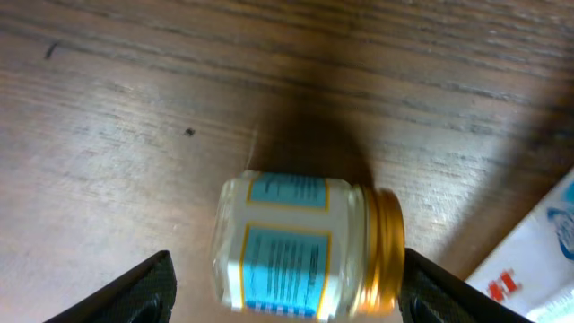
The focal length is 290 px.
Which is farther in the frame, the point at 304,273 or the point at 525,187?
the point at 525,187

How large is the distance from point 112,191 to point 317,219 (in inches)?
3.48

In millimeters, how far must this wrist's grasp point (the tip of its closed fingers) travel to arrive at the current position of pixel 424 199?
56

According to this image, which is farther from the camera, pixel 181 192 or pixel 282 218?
pixel 181 192

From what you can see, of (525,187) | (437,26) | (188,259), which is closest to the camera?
(437,26)

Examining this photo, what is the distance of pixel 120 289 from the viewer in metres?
0.068

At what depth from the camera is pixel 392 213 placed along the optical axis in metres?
0.085

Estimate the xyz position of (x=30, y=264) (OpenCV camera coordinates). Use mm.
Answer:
(-138, 55, 155)

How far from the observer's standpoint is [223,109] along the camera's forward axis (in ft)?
0.306

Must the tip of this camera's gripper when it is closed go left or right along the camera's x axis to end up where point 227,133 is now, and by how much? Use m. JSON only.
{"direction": "left", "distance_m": 0.019}

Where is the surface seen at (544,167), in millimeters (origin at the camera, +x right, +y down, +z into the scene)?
(84, 2, 95)

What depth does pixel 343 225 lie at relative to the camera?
3.17 inches

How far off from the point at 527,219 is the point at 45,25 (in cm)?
16.6

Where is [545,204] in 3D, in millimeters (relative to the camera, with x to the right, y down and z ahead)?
(86, 14, 96)

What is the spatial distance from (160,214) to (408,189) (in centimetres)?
10.1

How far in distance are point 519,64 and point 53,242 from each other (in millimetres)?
201

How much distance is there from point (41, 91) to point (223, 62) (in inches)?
2.51

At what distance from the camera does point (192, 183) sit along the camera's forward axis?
11.2 centimetres

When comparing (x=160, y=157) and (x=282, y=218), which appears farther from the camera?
(x=160, y=157)

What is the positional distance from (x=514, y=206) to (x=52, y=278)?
227mm

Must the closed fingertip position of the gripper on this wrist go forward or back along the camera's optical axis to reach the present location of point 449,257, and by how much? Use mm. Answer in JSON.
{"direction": "forward", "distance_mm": 28}

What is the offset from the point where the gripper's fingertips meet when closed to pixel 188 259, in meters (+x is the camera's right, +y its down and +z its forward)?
(-0.047, 0.013, 0.045)

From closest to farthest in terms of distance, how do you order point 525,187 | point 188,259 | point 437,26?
point 437,26 < point 525,187 < point 188,259

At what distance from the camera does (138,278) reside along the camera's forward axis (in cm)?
7.4

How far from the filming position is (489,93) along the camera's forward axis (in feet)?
0.273

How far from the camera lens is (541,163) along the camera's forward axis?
3.71 inches

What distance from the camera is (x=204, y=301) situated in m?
0.161
